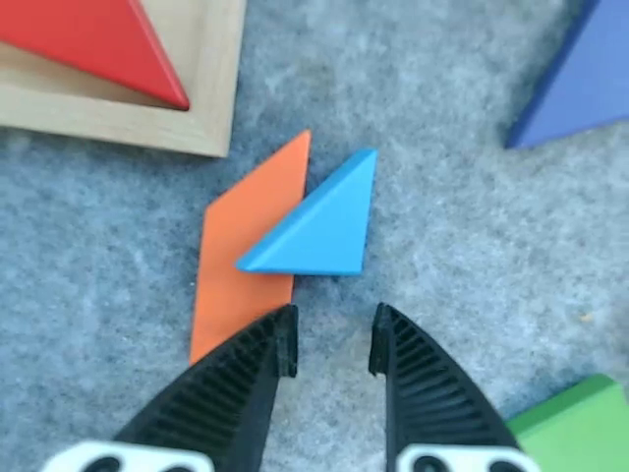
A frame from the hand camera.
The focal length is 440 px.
Operator: From this vantage point, how far off is the surface at (240, 54), in inches? Round it.
Robot: 5
Operator: Check whether the distance from the camera to the surface at (233, 451) is below 7 inches. Reply YES or NO.
Robot: YES
Operator: Estimate how far from the lens the surface at (613, 383) is. Give it in inches. Round it.
Robot: 5
Operator: Find out if the surface at (468, 385) is farther than 6 inches from the camera
Reply YES or NO.
Robot: NO
Operator: how far away is the surface at (577, 278) from the camera in this shot
Give it in inches. Round it.
Robot: 5
Operator: How far from the camera would you say the surface at (500, 64) is, in inches? Round it.
Robot: 5
